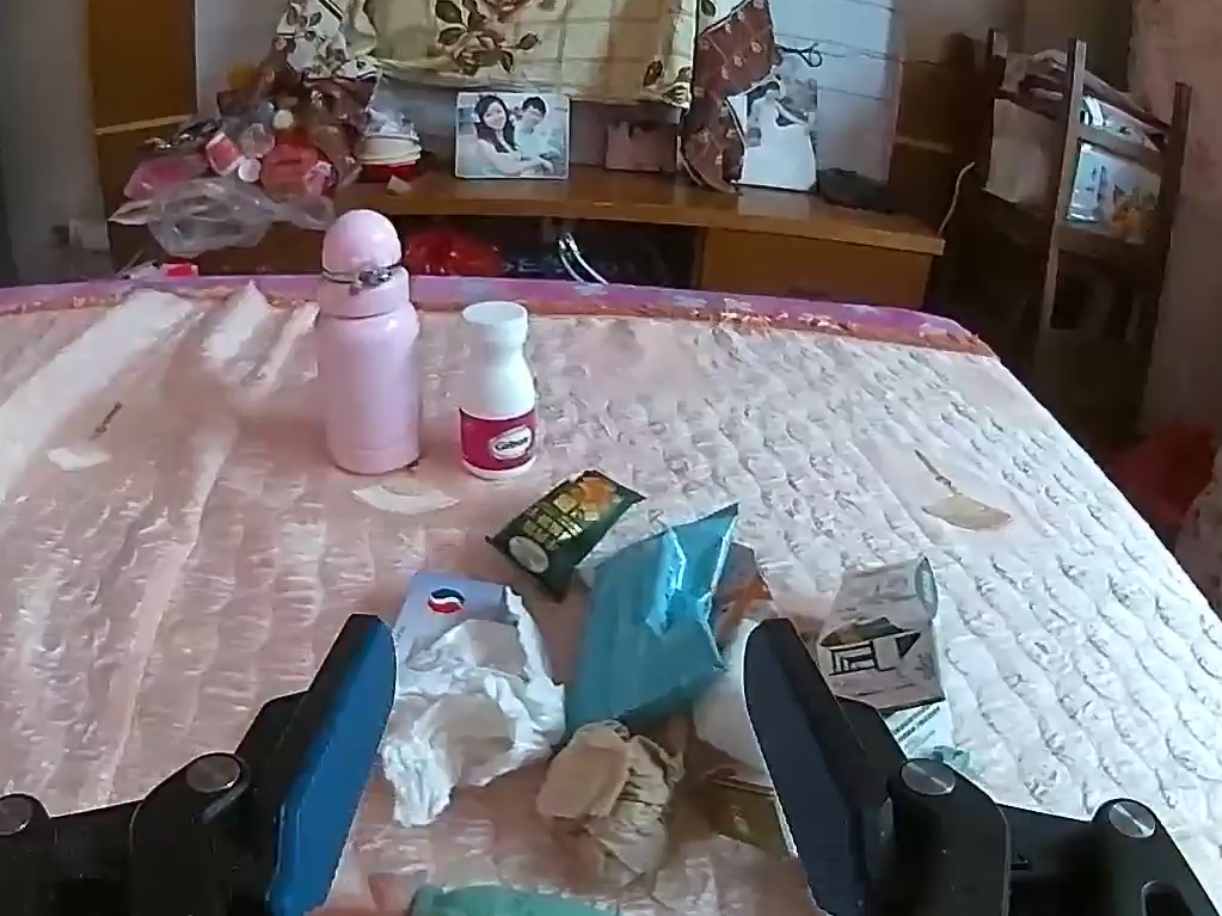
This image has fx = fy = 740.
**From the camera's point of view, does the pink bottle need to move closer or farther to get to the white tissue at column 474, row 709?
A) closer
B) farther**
A

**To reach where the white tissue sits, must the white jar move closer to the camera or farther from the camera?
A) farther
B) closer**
B

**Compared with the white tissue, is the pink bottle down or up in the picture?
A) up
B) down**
A

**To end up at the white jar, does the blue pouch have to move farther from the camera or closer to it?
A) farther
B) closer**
A

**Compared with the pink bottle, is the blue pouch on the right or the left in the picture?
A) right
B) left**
A

